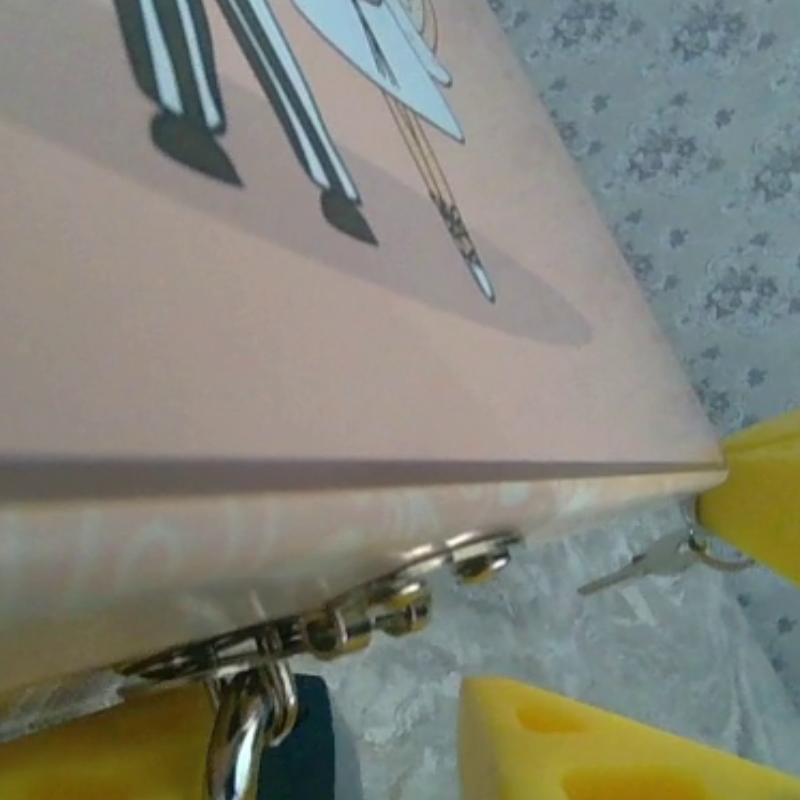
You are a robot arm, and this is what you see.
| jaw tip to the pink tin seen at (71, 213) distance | 2.5 inches |
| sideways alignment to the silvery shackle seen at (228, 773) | 0.4 inches left |
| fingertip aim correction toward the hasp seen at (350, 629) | 0.0 inches right, 0.8 inches up |
